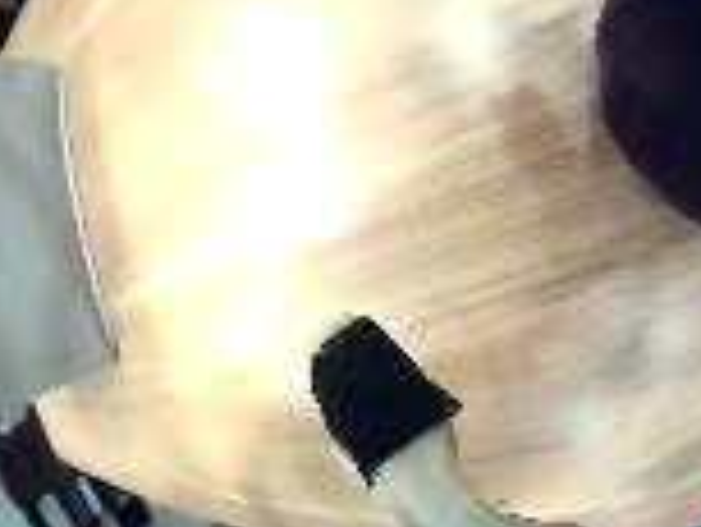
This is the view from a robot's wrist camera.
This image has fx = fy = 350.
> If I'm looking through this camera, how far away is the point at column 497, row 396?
From the lens, the point at column 497, row 396 is about 14.3 centimeters away.
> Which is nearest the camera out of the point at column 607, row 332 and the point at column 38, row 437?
The nearer to the camera, of the point at column 607, row 332 and the point at column 38, row 437, is the point at column 607, row 332.
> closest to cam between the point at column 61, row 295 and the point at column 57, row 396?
In this photo, of the point at column 61, row 295 and the point at column 57, row 396, the one closer to the camera is the point at column 61, row 295.
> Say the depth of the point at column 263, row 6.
From the lens, the point at column 263, row 6 is about 15.8 centimeters away.
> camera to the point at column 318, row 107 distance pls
The point at column 318, row 107 appears at a camera distance of 15.6 centimeters.
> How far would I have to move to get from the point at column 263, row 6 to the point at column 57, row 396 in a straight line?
A straight line from the point at column 263, row 6 to the point at column 57, row 396 would be 55.8 centimeters long.
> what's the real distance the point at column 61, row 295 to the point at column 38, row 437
The Euclidean distance from the point at column 61, row 295 to the point at column 38, row 437 measures 232.7 centimeters.
